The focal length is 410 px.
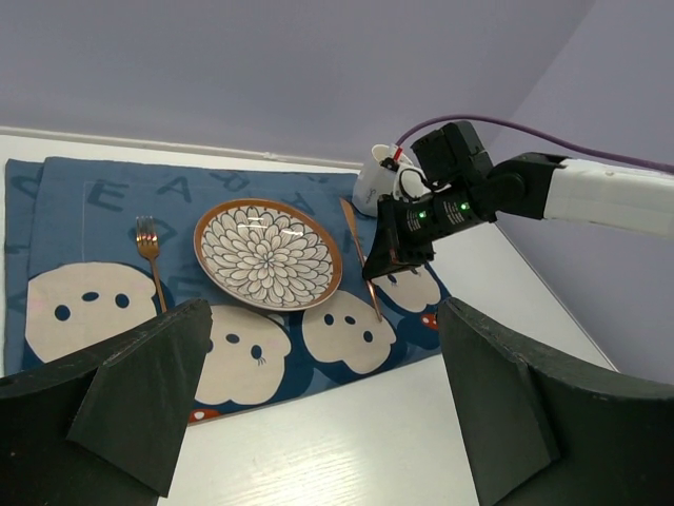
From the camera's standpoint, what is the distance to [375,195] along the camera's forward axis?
71.9 cm

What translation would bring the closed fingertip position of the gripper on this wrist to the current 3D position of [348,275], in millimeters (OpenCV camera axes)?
(18, 9, 479)

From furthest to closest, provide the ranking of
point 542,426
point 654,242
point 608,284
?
point 608,284
point 654,242
point 542,426

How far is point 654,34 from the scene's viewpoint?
2.322ft

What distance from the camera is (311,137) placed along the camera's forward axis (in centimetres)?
80.0

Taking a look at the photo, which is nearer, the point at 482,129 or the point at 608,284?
the point at 608,284

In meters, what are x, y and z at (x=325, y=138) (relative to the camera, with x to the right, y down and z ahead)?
(-0.028, -0.238, 0.815)

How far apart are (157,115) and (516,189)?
55.5 cm

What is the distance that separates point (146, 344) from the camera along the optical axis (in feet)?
0.334

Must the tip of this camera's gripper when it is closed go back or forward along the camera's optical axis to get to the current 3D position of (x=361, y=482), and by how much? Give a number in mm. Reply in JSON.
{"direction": "forward", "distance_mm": 277}

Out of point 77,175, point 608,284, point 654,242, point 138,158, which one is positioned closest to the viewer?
point 77,175

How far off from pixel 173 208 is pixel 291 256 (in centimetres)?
18.1

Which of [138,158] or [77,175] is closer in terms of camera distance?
[77,175]

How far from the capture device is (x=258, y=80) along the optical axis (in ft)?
2.209

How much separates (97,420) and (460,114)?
0.936m

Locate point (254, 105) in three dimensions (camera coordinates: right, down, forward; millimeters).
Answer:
(-147, -263, 705)

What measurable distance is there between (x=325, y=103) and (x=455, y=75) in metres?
0.271

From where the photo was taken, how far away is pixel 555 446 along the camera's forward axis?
7.0 centimetres

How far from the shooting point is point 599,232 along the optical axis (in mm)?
801

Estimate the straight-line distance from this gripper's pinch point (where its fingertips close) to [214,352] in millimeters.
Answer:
353

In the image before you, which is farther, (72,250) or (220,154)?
(220,154)

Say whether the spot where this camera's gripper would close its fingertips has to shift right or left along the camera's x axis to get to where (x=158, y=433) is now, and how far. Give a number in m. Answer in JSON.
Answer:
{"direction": "left", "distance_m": 0.042}

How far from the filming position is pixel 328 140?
821 millimetres

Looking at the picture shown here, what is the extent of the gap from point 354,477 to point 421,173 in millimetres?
367

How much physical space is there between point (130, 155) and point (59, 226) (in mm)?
187

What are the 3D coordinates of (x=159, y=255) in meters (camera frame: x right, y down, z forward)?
(-0.229, -0.004, 0.521)

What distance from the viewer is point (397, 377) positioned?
1.760 feet
